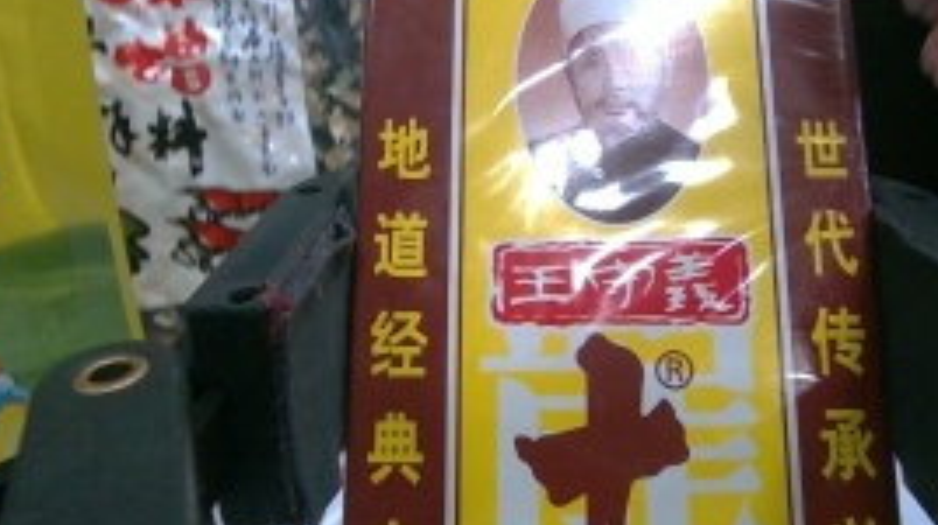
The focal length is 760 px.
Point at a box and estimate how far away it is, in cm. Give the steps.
Location: (603, 271)
Edge pixels: (358, 248), (869, 248)
Apparent size = 869 − 358 = 511 px
True size ≈ 5.3 cm
Depth = focal length × true size ÷ apparent size = 760 × 5.3 ÷ 511 = 7.9 cm
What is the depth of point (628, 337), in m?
0.07
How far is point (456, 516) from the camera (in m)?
0.07
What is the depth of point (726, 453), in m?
0.07
